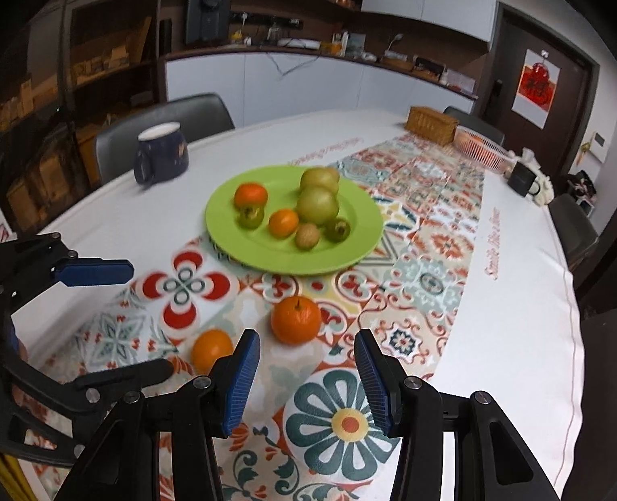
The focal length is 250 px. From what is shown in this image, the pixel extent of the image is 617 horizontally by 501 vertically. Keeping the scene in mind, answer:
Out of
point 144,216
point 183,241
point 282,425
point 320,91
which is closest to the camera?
point 282,425

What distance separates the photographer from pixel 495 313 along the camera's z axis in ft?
0.79

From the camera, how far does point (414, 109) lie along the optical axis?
711mm

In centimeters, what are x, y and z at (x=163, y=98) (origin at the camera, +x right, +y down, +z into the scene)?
(-59.4, -64.5, 76.1)

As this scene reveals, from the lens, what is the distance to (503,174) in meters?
0.69

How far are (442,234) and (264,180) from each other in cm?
27.7

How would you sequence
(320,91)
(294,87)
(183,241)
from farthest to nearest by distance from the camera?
1. (320,91)
2. (294,87)
3. (183,241)

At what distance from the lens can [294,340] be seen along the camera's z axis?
18.3 centimetres

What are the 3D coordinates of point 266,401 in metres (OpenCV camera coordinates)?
(-0.032, 0.113, 0.161)

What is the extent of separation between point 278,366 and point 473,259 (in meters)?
0.30

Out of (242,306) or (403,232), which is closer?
(242,306)

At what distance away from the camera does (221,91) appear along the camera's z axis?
912 mm

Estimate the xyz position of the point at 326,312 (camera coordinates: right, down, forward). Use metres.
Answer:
(0.016, 0.057, 0.225)

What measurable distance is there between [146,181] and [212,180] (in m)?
0.12

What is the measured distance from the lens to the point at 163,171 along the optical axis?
35.1 cm

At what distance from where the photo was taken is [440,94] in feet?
4.52

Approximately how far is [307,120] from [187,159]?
430 mm

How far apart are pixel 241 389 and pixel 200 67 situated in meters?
1.15

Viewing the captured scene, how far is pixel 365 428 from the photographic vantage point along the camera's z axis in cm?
15.1

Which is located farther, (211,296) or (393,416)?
(211,296)

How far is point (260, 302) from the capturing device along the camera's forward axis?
225mm

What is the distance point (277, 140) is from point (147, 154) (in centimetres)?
29.8

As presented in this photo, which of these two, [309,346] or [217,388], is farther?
[309,346]
